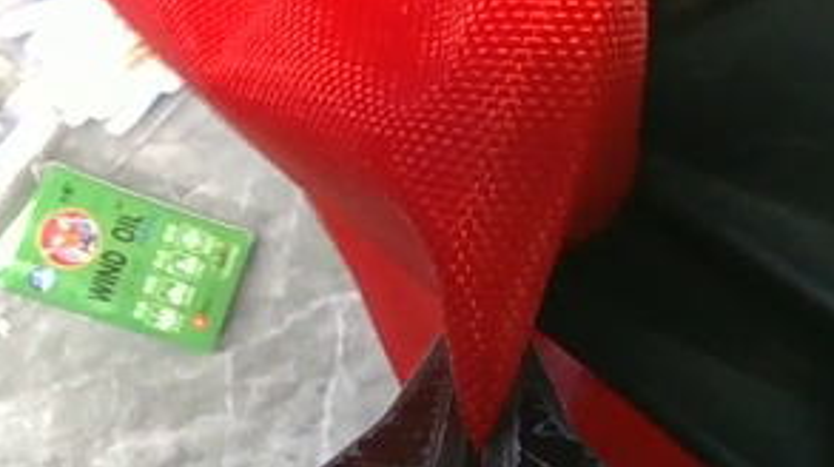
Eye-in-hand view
In the real world, how long is the green box? No need to be exact. Don't use digits.
Answer:
six centimetres
Please work out how wide the green box is. No need to be exact. Don't use digits.
Answer:
three centimetres
Estimate the camera's range to the green box. No need to be exact. Don't use digits.
Answer:
twenty-nine centimetres
